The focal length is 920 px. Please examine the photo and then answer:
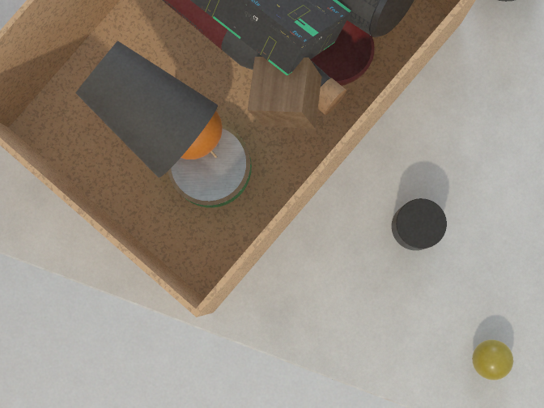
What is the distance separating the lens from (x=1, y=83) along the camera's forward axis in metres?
0.884

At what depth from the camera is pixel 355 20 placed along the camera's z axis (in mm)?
842

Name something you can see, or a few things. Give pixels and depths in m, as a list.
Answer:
- cup [146,107]: 0.790 m
- block [285,95]: 0.797 m
- cylinder [418,224]: 0.916 m
- can [214,173]: 0.933 m

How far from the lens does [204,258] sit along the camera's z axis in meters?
0.960

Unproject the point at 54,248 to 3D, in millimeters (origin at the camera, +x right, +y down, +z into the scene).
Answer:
(-230, 47, 967)

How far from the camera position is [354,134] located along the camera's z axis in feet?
2.703

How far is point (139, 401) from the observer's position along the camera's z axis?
1.579m

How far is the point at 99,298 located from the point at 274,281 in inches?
28.00

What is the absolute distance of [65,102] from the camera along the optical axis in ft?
3.211

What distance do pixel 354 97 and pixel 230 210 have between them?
0.176 m

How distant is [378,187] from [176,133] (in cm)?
26.2

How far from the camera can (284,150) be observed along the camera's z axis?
3.177ft

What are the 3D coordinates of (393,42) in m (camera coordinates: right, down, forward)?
(0.128, -0.170, 0.977)

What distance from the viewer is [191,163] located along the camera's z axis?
3.065 feet

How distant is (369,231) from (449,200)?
0.291ft
